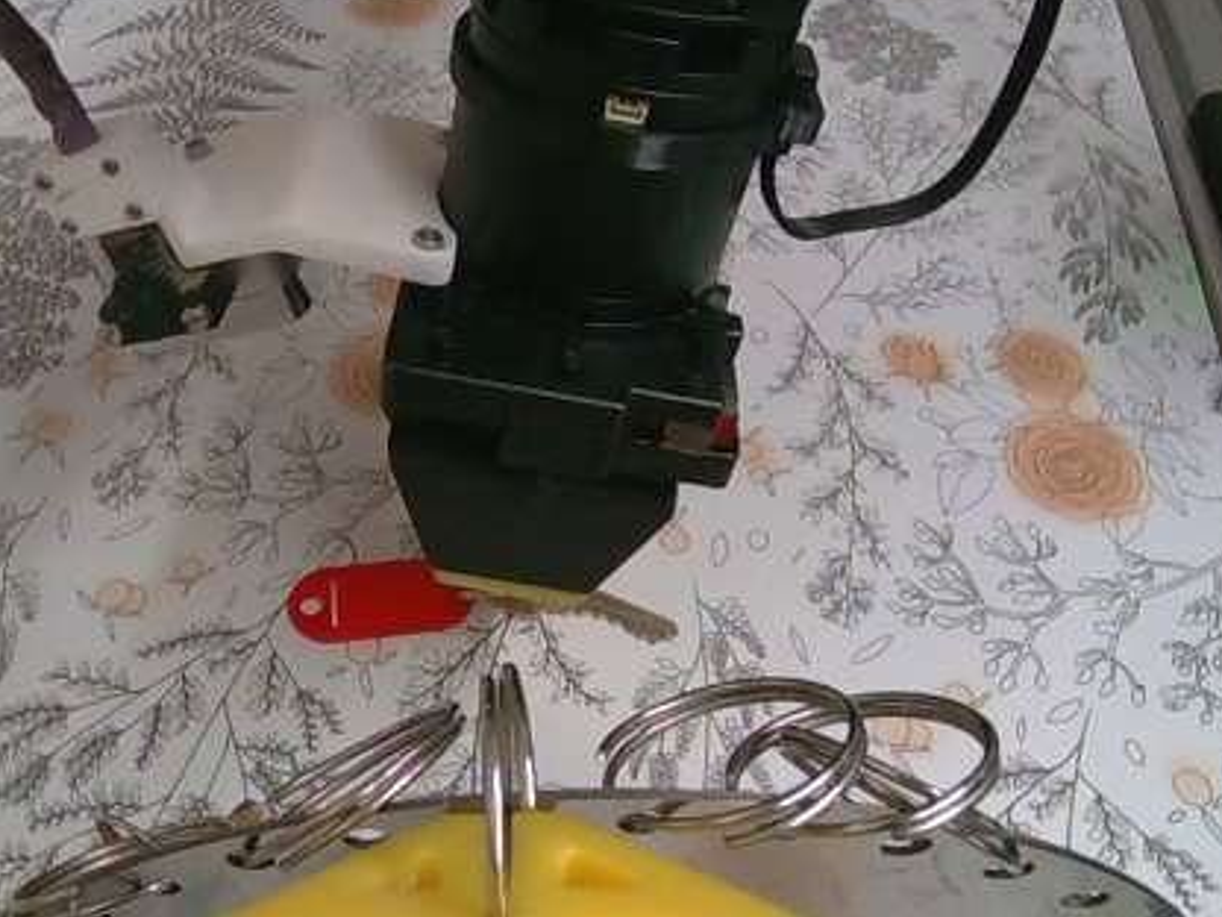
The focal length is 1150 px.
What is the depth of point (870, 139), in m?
0.429
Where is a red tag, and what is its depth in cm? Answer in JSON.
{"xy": [371, 598], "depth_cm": 30.2}
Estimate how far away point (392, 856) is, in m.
0.082
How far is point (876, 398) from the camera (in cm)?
34.7
